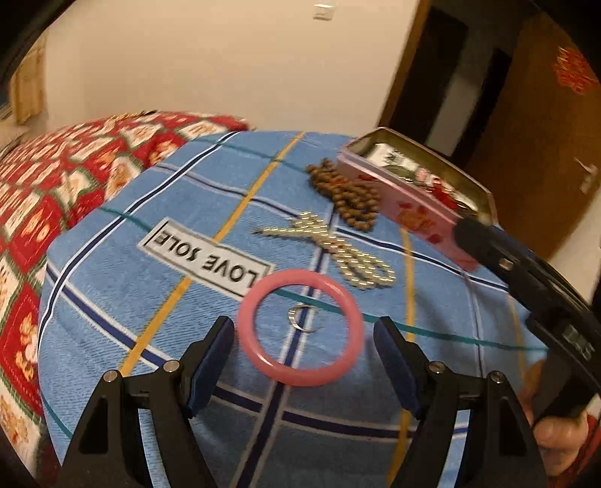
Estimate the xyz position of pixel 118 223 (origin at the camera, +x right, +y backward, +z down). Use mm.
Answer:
(-139, -132, -27)

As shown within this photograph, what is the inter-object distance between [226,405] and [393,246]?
0.182m

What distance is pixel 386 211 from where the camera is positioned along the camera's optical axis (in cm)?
22.7

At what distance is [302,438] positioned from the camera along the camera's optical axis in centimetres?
9.0

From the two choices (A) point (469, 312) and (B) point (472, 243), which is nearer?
(B) point (472, 243)

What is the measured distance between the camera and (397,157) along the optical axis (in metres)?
0.309

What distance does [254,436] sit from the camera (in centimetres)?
8.6

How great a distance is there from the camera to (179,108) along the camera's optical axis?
1054mm

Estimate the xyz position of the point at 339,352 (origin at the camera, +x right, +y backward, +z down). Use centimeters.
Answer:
(2.2, -12.9, 5.6)

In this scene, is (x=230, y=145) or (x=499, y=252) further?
(x=230, y=145)

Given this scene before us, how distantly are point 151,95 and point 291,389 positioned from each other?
1.696 m

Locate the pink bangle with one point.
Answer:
(301, 329)

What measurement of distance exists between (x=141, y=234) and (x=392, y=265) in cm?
20.0

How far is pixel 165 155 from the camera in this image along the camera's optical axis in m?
0.253

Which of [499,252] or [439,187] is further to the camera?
[439,187]

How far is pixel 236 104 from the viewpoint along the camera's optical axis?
1059 mm

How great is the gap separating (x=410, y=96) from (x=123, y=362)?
9.894 ft

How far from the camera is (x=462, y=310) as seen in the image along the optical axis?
167mm
